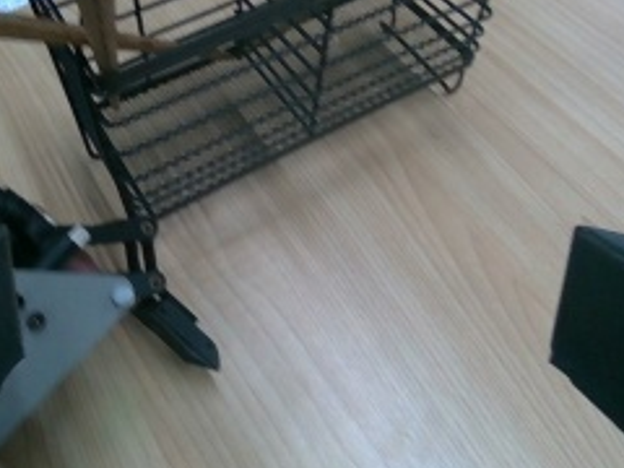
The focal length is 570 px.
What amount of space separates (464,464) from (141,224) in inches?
6.39

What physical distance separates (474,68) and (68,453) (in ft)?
1.012

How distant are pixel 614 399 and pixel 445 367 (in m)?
0.181

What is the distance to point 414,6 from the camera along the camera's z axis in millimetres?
334

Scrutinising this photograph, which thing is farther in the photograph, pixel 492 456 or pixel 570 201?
pixel 570 201

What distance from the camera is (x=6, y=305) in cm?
7.8

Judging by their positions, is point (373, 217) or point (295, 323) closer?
point (295, 323)

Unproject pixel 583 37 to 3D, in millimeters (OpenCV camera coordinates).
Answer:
(171, -126, 381)

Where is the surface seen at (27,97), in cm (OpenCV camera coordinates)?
(-17.6, -8.5, 32.6)

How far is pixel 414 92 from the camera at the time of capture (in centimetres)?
34.6

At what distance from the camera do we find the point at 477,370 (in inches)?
10.34

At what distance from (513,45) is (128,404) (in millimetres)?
312

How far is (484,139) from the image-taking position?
0.332 meters

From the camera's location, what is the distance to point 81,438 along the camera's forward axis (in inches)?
9.18

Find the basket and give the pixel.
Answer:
[295,45]

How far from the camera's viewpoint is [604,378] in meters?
0.087

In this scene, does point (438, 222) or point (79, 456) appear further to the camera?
point (438, 222)

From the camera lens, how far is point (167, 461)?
0.761 ft
